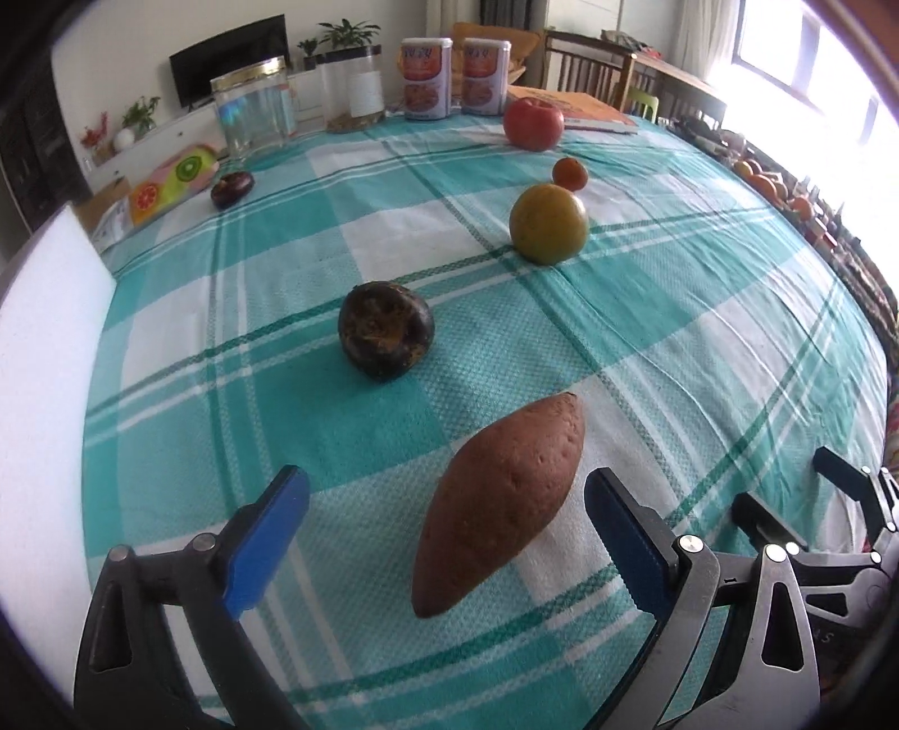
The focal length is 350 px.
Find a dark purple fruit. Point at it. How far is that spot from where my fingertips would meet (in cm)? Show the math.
Where the fingertips would meet: at (444, 462), depth ~ 13.1 cm
Dark purple fruit: at (385, 325), depth ~ 14.3 cm
Forward = object depth - fingertip depth = 14.3 - 13.1 = 1.2 cm
Right of the fingertips ~ -2.5 cm
Down from the fingertips ~ -5.4 cm
Distance = sqrt(forward**2 + right**2 + down**2) = sqrt(1.2**2 + (-2.5)**2 + (-5.4)**2) = 6.1 cm
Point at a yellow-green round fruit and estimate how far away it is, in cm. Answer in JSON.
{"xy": [548, 221], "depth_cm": 17.6}
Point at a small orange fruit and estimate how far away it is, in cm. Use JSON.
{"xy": [569, 173], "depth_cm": 25.1}
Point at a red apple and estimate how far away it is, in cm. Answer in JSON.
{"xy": [532, 122], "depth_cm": 28.0}
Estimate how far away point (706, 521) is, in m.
0.115
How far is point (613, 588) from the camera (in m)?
0.105
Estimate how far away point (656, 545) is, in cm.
6.6
